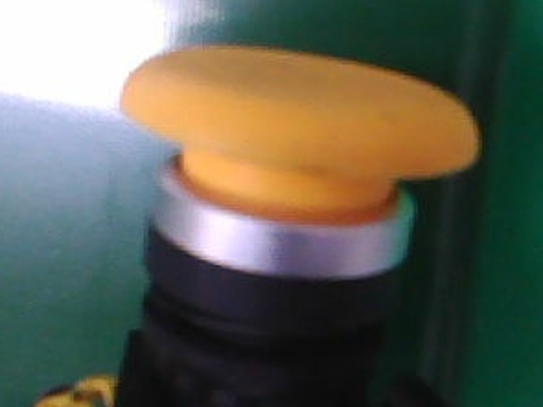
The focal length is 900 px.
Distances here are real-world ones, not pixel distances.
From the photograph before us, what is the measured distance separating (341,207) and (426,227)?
0.235ft

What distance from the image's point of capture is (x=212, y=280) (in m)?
0.093

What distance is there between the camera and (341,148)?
3.43 inches

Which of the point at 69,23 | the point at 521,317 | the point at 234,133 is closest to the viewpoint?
the point at 234,133

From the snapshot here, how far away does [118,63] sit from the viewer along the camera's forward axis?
0.520ft

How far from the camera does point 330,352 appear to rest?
9.6 cm

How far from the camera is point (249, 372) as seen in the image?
9.4 cm

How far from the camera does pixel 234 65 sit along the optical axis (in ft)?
0.321

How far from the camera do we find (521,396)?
8.11 inches

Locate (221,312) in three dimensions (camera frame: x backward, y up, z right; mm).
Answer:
(-93, -11, -5)

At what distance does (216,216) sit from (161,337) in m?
0.017

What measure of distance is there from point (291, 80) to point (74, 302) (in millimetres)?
84

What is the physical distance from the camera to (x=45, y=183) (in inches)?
6.35

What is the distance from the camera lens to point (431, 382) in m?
0.166

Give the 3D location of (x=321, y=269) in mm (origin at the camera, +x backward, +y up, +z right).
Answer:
(-92, -7, 5)

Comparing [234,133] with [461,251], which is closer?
[234,133]

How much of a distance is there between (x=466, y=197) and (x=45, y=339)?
0.080 m

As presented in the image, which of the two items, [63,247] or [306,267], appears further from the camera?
[63,247]

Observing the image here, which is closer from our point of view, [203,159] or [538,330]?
[203,159]

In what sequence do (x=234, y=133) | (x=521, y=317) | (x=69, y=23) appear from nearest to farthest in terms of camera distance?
(x=234, y=133), (x=69, y=23), (x=521, y=317)

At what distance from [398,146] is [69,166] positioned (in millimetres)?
86

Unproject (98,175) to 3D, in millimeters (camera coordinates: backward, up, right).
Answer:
(-161, 5, -31)

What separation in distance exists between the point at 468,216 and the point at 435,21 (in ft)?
0.115
